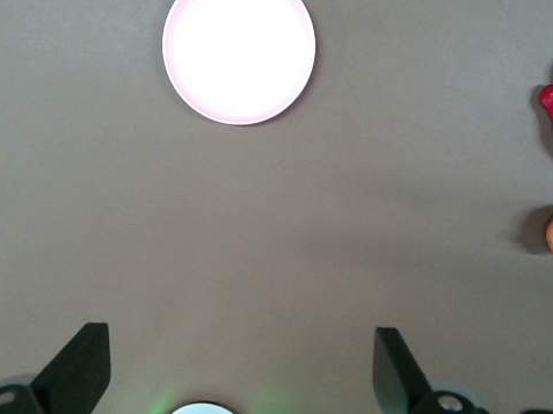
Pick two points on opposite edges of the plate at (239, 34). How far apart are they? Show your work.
Physical span: about 19.7 cm
Opposite edges: (162, 45), (314, 45)
Span in pixels = 314 - 162 = 152 px
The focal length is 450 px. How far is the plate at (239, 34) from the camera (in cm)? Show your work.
Distance = focal length * physical span / span in pixels = 450 * 19.7 / 152 = 58.3 cm
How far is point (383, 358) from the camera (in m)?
0.137
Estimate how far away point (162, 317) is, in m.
0.687
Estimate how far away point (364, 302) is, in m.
0.674
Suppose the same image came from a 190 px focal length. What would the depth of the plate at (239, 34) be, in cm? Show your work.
Distance = focal length * physical span / span in pixels = 190 * 19.7 / 152 = 24.6 cm
